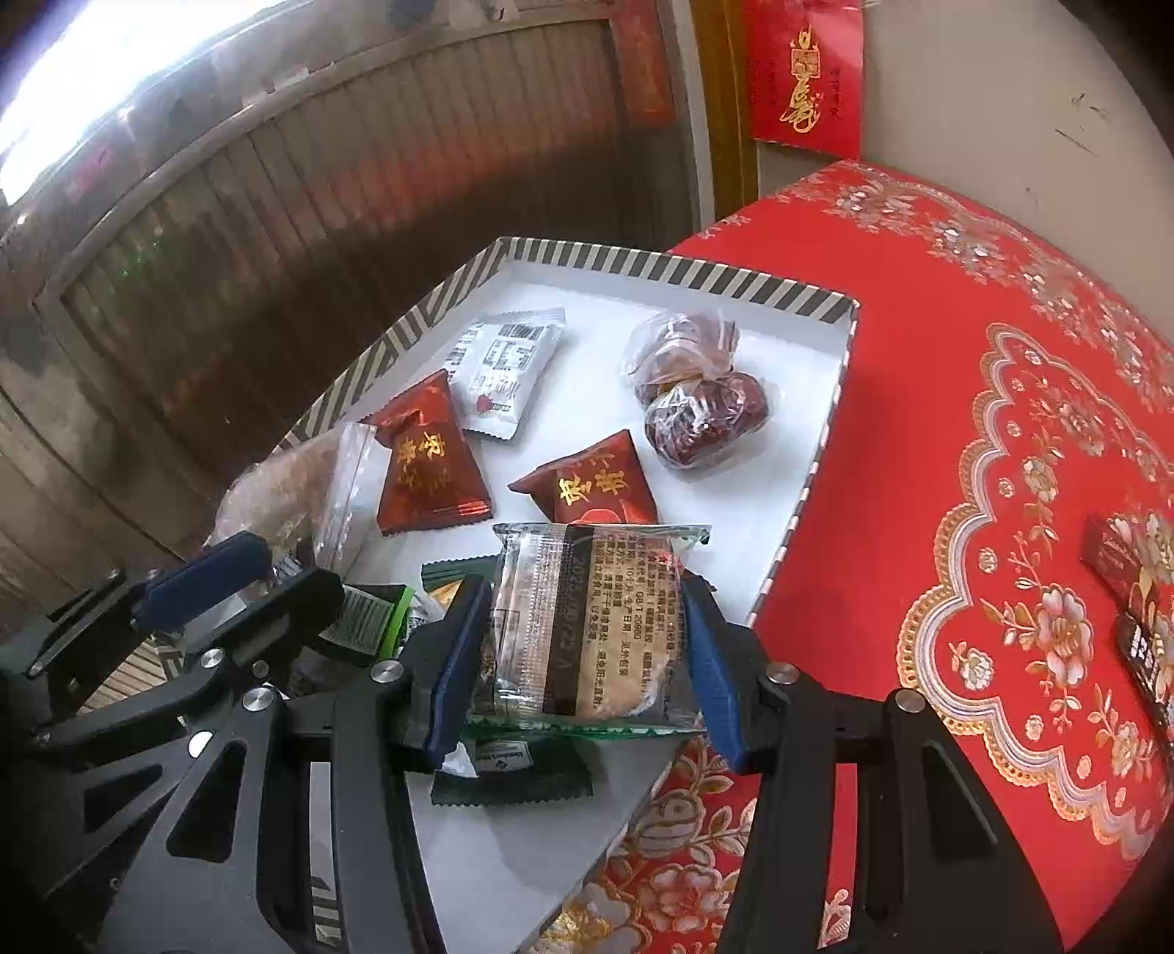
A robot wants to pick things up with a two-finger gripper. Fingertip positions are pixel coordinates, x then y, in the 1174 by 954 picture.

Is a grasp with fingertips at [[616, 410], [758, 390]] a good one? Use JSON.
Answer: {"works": true}

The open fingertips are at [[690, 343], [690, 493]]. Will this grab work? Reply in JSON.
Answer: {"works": true}

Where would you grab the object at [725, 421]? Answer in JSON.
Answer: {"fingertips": [[594, 404], [780, 398]]}

